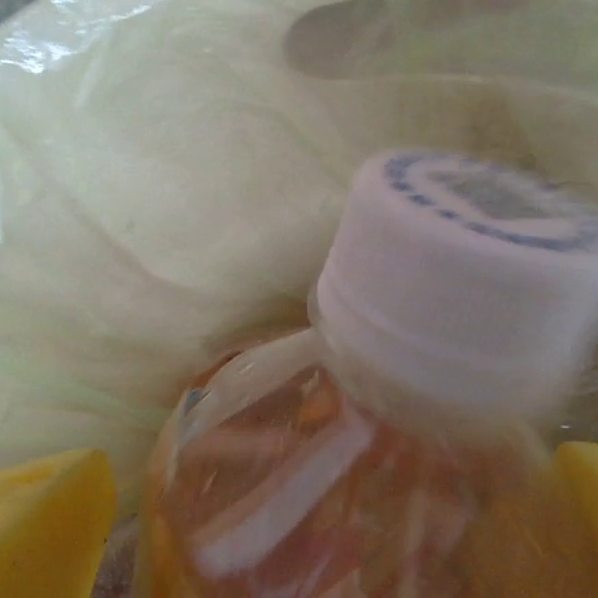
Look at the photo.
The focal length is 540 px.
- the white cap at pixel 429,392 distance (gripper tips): 2.3 cm
